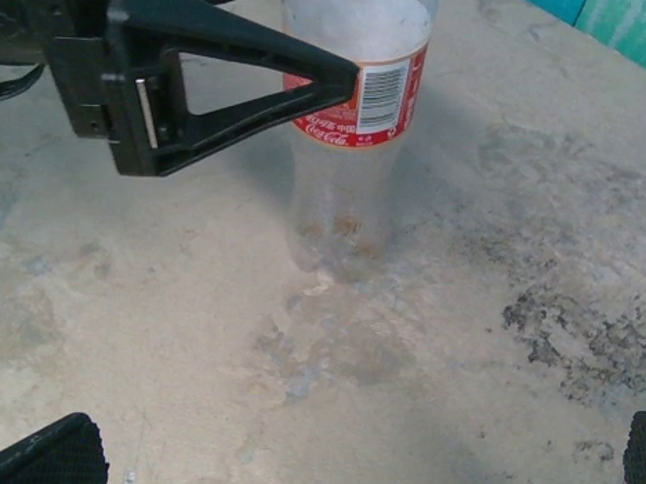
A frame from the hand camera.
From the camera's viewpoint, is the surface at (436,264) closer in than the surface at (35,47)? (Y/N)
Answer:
N.
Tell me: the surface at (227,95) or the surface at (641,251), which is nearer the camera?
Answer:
Between the surface at (227,95) and the surface at (641,251), the one closer to the camera is the surface at (641,251).
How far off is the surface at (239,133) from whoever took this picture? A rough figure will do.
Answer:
From the viewpoint of this photo, the surface at (239,133) is 8 inches away.
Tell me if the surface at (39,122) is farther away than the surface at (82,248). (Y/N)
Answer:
Y.
